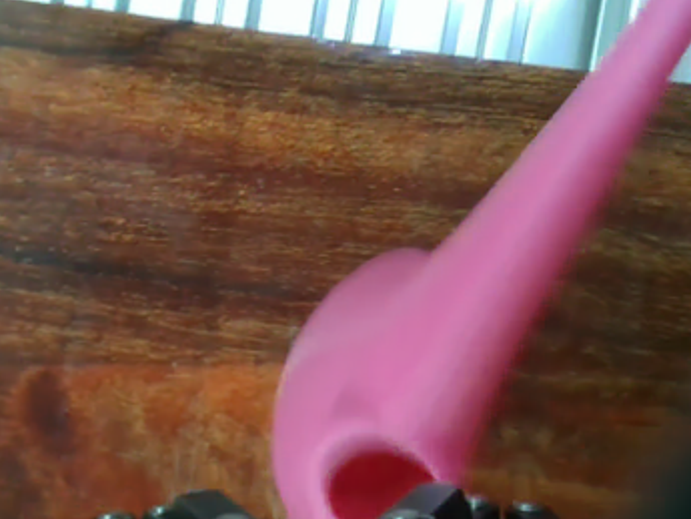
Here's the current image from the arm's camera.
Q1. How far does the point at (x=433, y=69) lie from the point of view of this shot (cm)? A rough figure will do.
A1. 54 cm.

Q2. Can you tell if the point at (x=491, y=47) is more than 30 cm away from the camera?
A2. Yes.

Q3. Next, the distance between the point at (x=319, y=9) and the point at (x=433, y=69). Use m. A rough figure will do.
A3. 0.08 m.

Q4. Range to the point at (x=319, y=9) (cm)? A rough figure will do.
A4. 54 cm.

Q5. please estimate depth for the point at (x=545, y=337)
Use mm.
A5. 540 mm.

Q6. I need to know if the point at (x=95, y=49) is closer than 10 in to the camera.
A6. No.

